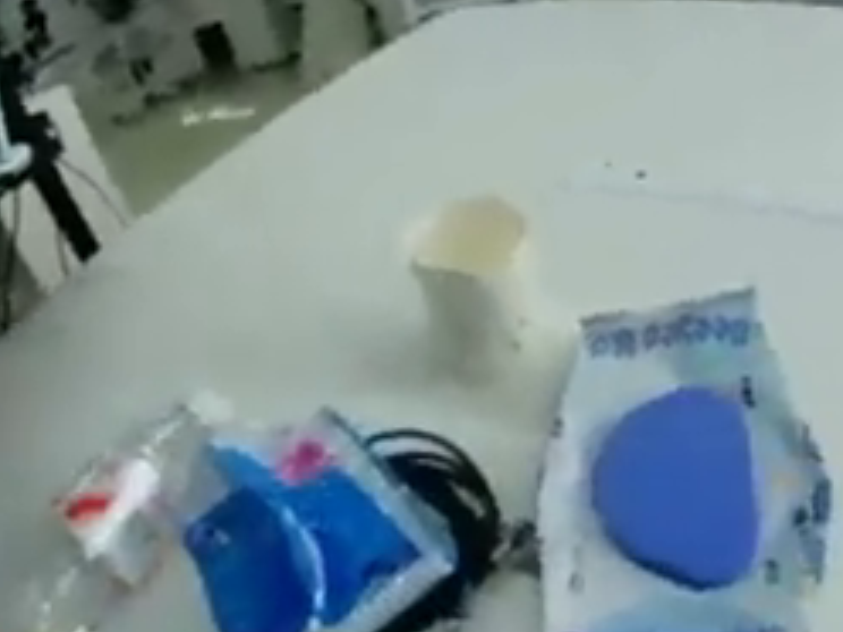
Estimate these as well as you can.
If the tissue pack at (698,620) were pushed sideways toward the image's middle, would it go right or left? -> Left.
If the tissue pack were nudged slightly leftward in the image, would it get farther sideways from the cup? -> No.
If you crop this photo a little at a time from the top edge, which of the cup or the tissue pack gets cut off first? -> The cup.
